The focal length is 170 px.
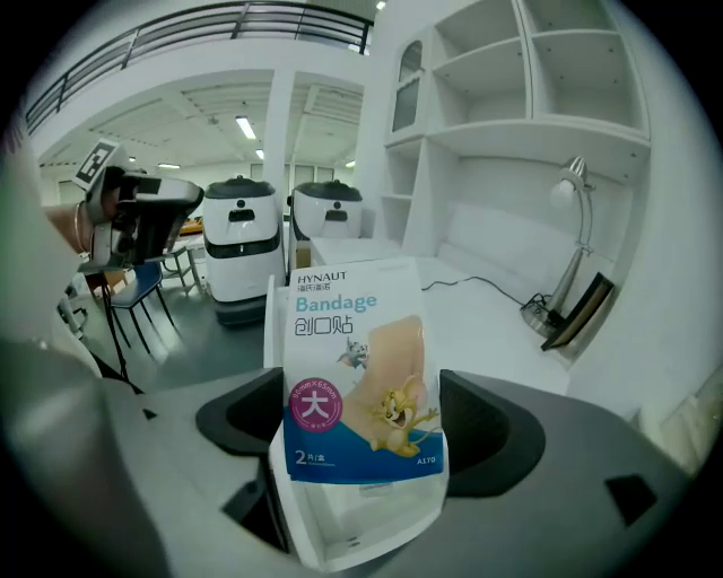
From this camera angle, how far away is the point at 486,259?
58.5cm

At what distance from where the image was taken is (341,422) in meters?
0.07

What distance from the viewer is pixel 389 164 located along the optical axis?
2.464 ft

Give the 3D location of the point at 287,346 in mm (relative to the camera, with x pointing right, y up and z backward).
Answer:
(-40, -32, -86)

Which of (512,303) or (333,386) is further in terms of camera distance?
(512,303)

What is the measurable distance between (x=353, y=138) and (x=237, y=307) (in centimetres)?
416.2

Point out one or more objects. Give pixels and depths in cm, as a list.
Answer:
- packet (359, 371): 7.9 cm

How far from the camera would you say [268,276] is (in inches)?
46.77

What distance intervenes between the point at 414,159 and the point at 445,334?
928 mm

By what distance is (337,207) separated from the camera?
44.42 inches

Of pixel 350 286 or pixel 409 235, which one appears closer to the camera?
pixel 350 286

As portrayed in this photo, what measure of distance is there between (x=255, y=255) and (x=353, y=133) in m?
3.62

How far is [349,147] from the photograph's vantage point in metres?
3.73

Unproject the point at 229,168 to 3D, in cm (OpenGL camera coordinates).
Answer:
(-383.7, 349.4, -361.8)

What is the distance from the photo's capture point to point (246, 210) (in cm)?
90.9

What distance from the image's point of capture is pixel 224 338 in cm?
105.9

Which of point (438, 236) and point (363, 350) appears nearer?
point (363, 350)

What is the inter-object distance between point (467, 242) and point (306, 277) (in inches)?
30.28
